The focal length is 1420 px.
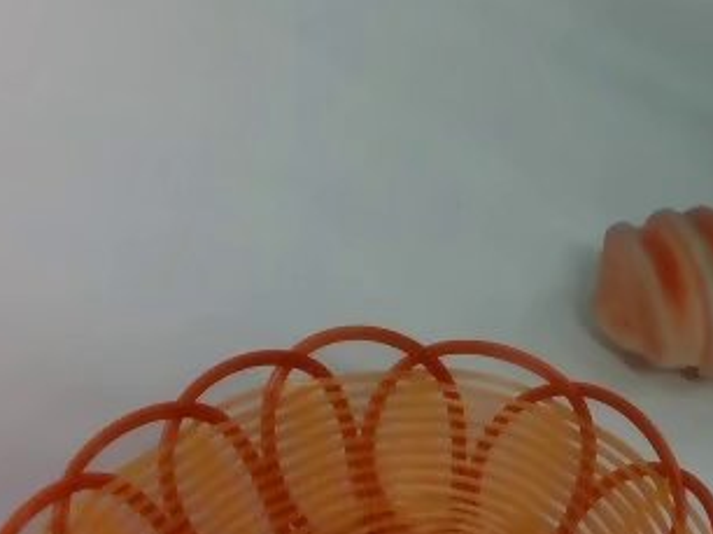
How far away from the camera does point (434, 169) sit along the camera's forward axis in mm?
474

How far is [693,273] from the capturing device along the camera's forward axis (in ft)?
1.281

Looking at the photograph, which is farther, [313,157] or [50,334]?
[313,157]

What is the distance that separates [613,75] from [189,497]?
29.2cm

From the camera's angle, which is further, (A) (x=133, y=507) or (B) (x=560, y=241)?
(B) (x=560, y=241)

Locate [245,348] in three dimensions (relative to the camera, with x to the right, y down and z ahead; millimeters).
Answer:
(-30, 22, 396)

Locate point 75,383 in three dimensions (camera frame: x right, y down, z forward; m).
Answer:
(-0.072, 0.030, 0.375)

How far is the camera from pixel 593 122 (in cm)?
51.4

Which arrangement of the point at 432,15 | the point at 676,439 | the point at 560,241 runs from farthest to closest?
the point at 432,15
the point at 560,241
the point at 676,439

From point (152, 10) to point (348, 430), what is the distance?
0.224 m

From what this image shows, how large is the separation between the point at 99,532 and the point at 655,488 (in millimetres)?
125

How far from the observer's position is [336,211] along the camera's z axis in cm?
44.8

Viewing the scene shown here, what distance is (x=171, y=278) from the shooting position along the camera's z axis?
16.17 inches

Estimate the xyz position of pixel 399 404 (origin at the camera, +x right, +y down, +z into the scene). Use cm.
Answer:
(1.0, 3.4, 34.6)

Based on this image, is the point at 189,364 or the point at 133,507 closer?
the point at 133,507

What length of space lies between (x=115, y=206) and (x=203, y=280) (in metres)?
0.039

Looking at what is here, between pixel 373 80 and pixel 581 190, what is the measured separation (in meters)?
0.085

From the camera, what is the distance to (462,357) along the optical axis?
0.407 meters

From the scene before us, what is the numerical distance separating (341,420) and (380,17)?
23.7 cm

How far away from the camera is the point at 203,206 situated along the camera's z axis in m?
0.437

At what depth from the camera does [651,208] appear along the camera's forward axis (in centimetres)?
48.2

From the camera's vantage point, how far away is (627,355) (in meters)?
0.422

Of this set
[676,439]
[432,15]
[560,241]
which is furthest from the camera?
[432,15]
